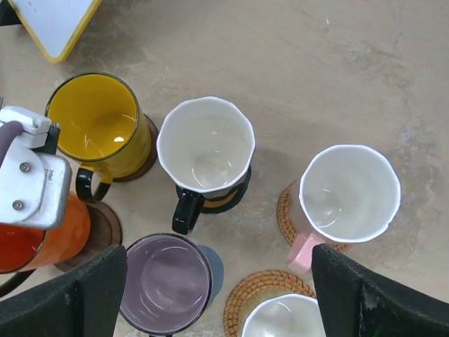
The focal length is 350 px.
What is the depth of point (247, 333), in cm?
28.0
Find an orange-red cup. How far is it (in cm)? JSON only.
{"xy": [1, 248], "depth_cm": 34.3}
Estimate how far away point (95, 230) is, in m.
0.401
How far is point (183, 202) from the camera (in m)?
0.307
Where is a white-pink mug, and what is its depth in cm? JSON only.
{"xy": [346, 197], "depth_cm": 36.7}
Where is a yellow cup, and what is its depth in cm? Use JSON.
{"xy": [104, 134], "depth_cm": 41.0}
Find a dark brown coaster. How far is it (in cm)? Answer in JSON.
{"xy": [104, 222], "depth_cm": 40.3}
